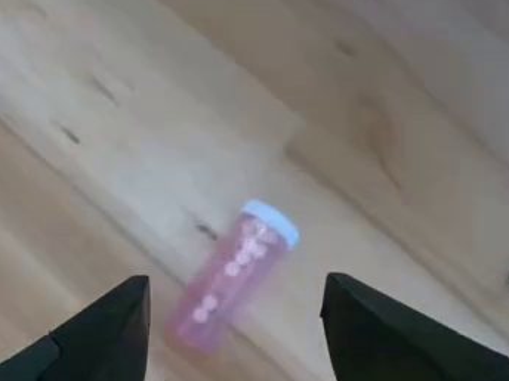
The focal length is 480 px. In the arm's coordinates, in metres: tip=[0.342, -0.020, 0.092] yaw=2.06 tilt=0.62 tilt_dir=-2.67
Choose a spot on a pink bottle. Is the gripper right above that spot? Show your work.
Pink bottle: pixel (231, 273)
Spot straight below the gripper: (216, 315)
Offset right in the picture ≈ 0.006 m
Offset up in the picture ≈ 0.018 m
Picture right, in the arm's axes = (cos(yaw), sin(yaw)) = (cos(2.06), sin(2.06)) = (-0.470, 0.883)
Picture up, in the arm's axes = (-sin(yaw), cos(yaw)) = (-0.883, -0.470)
Move = offset right × picture right + offset up × picture up = 0.006 × (-0.470, 0.883) + 0.018 × (-0.883, -0.470) = (-0.019, -0.003) m
Goal = tip + move = (0.342, -0.020) + (-0.019, -0.003) = (0.323, -0.023) m
Length of the move = √((-0.019)² + (-0.003)²) = 0.019 m
Lined up (within 0.02 m)? 0.019 < 0.02, so yes
